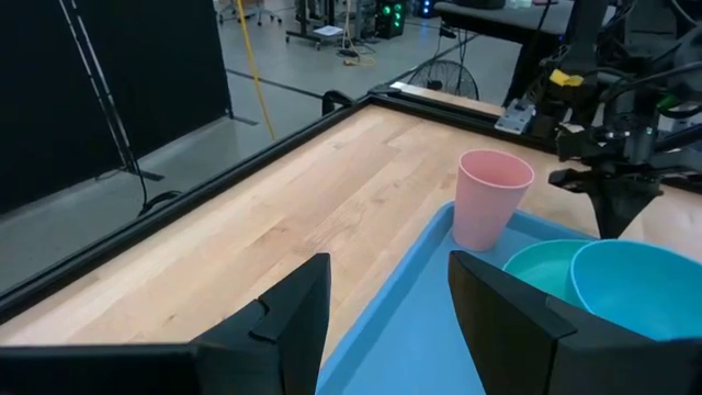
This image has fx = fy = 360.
the cup seen at column 490, row 198 camera range: 400 millimetres
the point at column 519, row 22 camera range: 1029 millimetres
the point at column 429, row 251 camera range: 438 millimetres
the point at column 314, row 303 camera range: 81 millimetres
the point at column 216, row 206 camera range: 495 millimetres
the point at column 285, row 267 camera range: 414 millimetres
